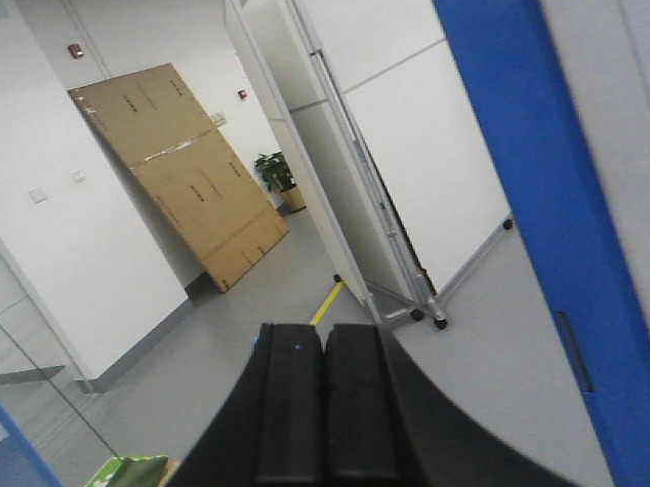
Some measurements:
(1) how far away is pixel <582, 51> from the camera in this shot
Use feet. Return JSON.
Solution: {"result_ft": 0.8}
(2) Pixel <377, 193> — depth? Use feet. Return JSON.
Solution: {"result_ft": 7.8}
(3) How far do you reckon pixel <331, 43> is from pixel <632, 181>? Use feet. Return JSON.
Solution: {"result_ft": 7.0}
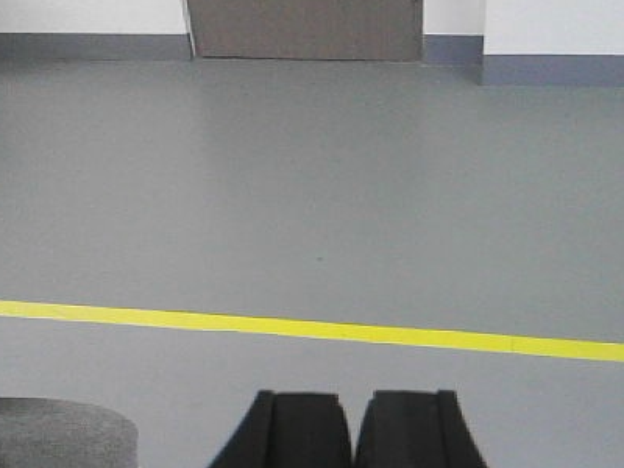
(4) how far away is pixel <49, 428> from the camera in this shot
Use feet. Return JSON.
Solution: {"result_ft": 2.7}
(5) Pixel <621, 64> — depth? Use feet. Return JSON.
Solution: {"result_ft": 8.5}
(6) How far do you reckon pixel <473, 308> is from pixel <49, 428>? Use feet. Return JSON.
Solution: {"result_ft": 3.3}
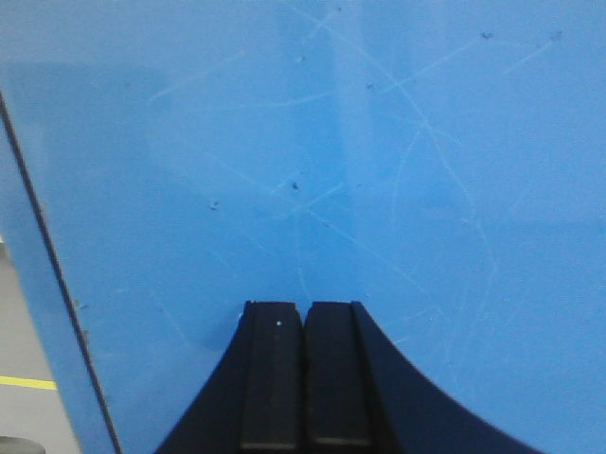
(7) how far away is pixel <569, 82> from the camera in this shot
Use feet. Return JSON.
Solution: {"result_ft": 0.4}
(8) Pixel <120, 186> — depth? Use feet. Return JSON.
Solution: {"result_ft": 0.4}
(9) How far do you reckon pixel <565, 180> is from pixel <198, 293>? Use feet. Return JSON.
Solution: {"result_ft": 0.3}
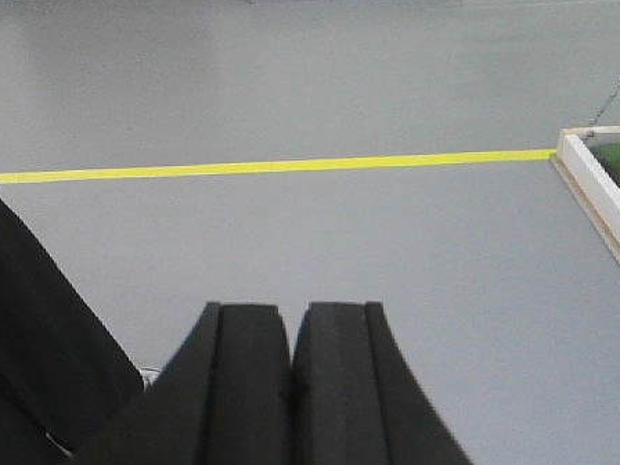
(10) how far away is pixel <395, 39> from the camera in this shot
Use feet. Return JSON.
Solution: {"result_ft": 8.6}
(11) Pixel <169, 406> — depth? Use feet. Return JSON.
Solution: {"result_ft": 0.3}
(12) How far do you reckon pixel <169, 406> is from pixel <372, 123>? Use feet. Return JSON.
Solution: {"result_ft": 6.7}
